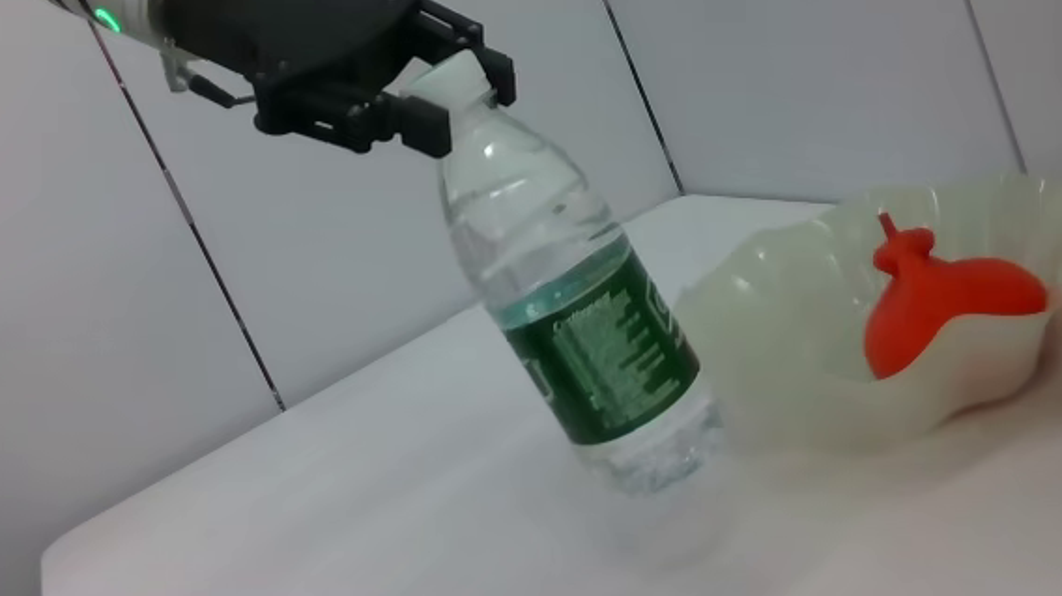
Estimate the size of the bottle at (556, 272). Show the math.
True size: about 17.9 cm
Edge pixels: (431, 72), (684, 476)
Size in pixels = sqrt((684 - 431)^2 + (476 - 72)^2) = 477 px
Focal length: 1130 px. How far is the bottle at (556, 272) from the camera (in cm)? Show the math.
Distance = focal length * true size / size in pixels = 1130 * 17.9 / 477 = 42.4 cm
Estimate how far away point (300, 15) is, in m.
0.43
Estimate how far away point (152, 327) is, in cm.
88.3
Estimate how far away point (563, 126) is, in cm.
100.5
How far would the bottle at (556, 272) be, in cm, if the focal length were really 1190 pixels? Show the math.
Distance = focal length * true size / size in pixels = 1190 * 17.9 / 477 = 44.7 cm
